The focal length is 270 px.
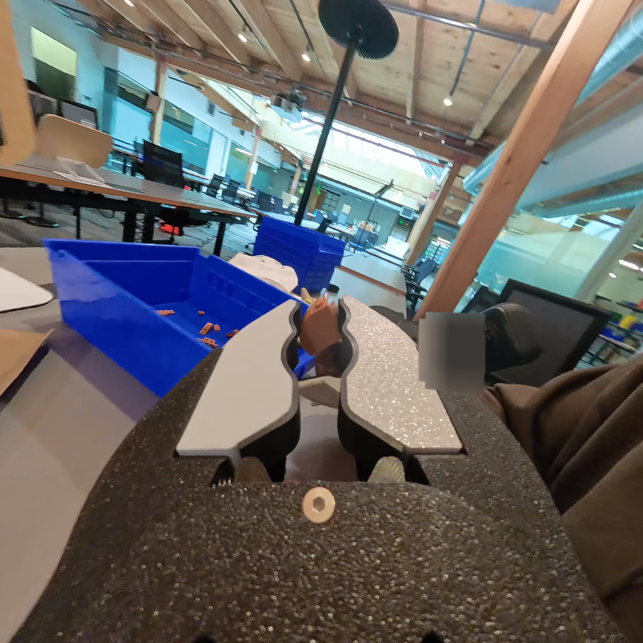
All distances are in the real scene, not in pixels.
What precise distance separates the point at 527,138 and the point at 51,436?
202.4 centimetres

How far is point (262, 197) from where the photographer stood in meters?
4.78

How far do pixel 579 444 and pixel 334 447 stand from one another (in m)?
0.26

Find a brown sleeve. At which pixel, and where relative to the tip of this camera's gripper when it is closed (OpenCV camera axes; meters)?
[574, 435], offset (0.272, 0.131, 0.145)

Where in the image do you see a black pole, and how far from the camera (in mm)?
[330,115], 1442 mm

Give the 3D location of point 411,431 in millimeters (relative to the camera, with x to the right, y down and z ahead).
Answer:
(22, 27, 67)

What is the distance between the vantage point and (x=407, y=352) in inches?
3.65

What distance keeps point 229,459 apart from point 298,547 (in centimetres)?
2.5

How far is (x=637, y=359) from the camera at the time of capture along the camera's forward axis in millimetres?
285

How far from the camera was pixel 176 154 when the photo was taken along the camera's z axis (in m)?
2.90

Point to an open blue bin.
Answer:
(115, 295)

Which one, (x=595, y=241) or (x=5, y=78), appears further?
(x=595, y=241)

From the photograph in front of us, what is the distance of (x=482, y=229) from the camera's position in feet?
5.09

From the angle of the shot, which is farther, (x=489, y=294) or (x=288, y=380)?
(x=489, y=294)

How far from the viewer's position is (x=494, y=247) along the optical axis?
181.69 inches

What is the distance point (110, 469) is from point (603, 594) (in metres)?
0.34

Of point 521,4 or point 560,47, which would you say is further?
point 521,4

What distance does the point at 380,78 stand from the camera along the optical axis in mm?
4526

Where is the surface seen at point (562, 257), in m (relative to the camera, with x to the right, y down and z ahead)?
(2.745, -0.730, 3.069)

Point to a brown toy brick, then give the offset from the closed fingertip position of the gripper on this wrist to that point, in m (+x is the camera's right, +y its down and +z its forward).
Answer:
(318, 332), offset (-0.001, 0.015, -0.005)

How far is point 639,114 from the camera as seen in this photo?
273.2 cm
